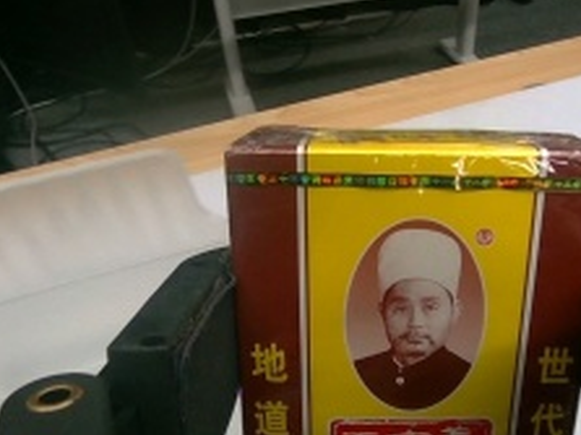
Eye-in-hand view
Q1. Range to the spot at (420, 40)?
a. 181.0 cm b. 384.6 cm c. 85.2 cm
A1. a

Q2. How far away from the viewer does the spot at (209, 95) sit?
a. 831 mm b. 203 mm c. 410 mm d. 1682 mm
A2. d

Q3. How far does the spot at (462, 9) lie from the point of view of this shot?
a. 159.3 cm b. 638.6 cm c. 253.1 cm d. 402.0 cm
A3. a

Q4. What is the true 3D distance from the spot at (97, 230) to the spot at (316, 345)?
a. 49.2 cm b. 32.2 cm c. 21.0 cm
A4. c

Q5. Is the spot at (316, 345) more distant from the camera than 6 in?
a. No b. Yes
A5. a

